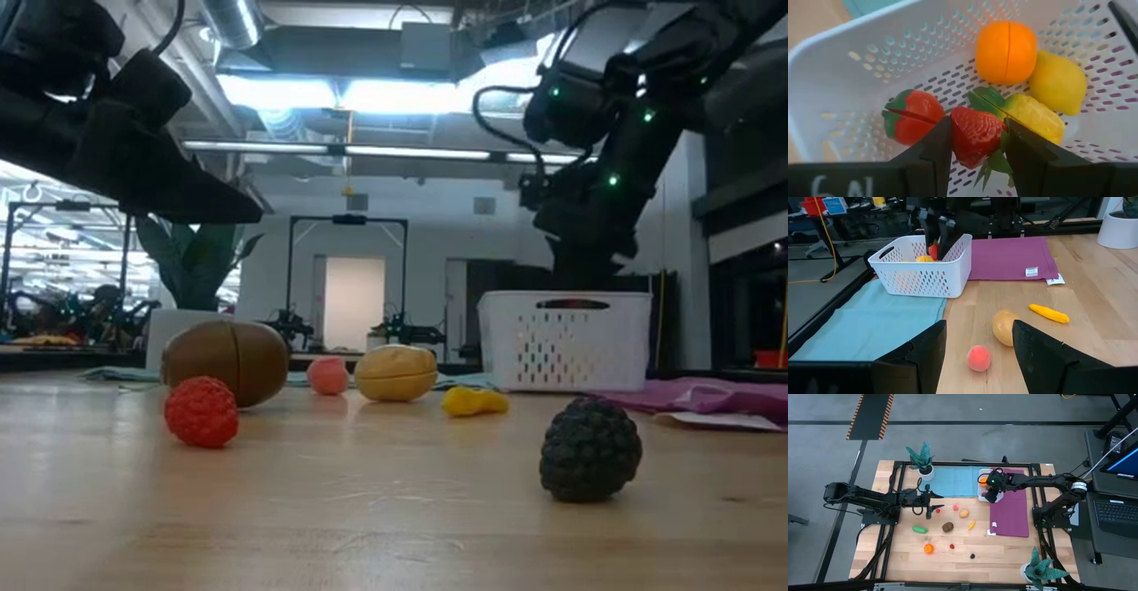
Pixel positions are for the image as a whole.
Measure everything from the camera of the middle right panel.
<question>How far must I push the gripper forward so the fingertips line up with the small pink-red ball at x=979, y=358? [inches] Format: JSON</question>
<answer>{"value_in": 3.2}</answer>
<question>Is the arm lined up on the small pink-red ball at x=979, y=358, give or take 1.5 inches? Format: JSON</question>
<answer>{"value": false}</answer>
